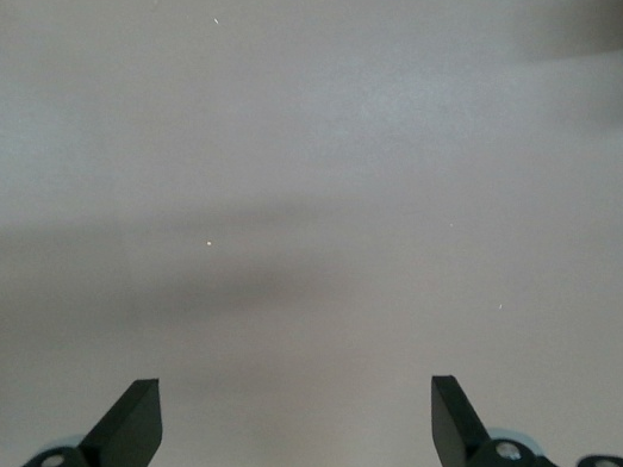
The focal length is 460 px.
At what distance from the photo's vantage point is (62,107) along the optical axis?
578mm

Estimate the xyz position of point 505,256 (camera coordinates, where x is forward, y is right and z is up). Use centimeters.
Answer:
(59.5, 25.4, -3.0)

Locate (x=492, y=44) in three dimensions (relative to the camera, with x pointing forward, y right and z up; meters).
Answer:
(0.544, 0.221, 0.230)

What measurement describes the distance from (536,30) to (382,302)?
0.389m

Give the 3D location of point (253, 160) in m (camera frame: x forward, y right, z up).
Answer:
(0.583, -0.073, 0.093)

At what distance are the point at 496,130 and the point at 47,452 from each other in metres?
0.569

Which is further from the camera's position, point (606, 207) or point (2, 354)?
point (2, 354)

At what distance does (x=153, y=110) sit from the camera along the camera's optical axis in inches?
22.63

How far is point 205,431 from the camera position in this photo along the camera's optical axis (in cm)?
66.0

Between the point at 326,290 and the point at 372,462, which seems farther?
the point at 372,462

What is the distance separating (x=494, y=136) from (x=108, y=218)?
504 millimetres

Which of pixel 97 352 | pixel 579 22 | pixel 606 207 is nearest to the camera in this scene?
pixel 579 22

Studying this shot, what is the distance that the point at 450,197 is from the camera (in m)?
0.582

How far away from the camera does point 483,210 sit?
0.584m

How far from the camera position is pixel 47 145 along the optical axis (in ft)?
1.929

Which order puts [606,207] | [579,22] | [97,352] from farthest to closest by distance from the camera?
[97,352] > [606,207] > [579,22]

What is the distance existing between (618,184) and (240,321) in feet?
1.718

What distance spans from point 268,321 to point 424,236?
0.235 meters

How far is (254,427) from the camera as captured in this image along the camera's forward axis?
0.656 metres

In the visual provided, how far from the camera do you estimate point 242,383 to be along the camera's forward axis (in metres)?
0.643

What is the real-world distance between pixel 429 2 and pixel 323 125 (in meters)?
0.194

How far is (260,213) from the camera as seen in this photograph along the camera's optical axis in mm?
596

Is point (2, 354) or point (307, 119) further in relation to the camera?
point (2, 354)
